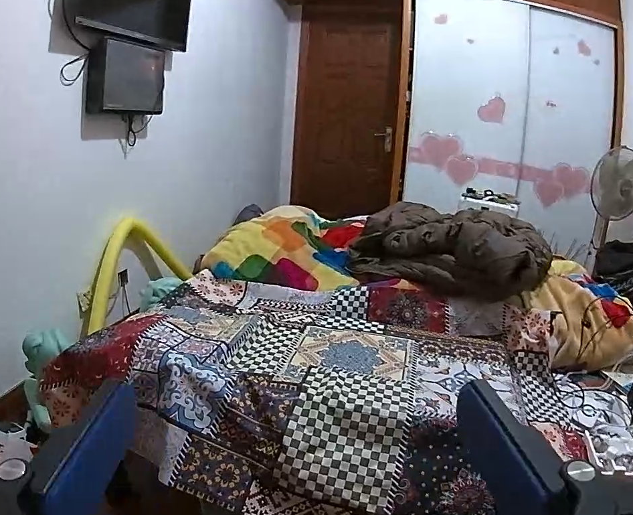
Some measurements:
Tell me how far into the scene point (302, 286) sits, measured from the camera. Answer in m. About 1.165 m from the camera.
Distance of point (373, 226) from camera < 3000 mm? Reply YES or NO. YES
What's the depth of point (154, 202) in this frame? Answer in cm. Approximately 180.0 cm.
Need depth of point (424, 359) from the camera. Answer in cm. It's 79.9 cm away.
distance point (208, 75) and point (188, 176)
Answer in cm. approx 58.9 cm
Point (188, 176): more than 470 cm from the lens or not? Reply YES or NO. NO
